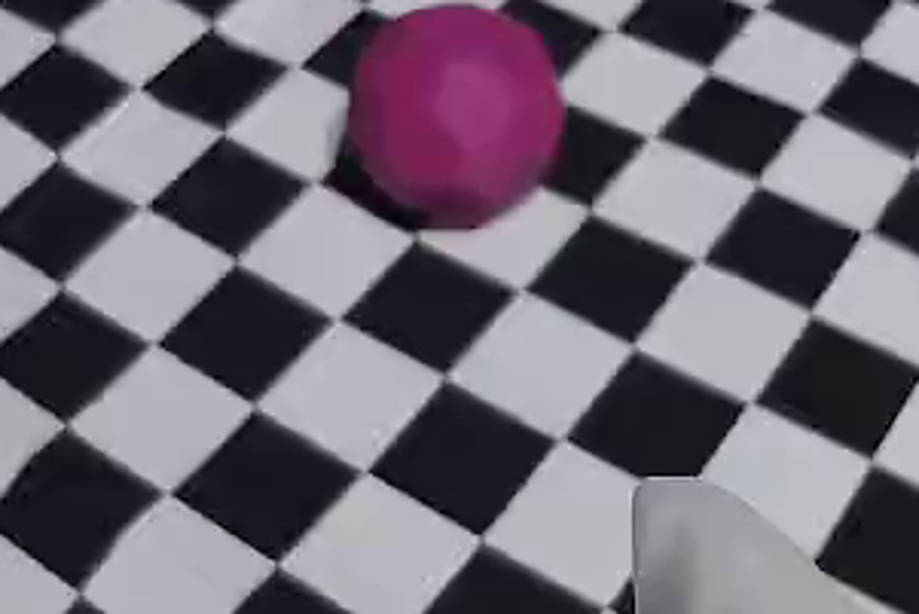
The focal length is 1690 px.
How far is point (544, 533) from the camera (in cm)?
23.2
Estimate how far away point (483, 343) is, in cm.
25.5
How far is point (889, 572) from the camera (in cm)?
22.6
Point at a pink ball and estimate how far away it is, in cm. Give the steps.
Position in the image: (456, 99)
Opposite edges: (358, 63), (552, 160)
Span in the image = √((552 - 358)² + (160 - 63)²) = 217 px
Actual span ≈ 3.3 cm
Distance = focal length × actual span / span in the image = 1690 × 3.3 / 217 = 25.7 cm
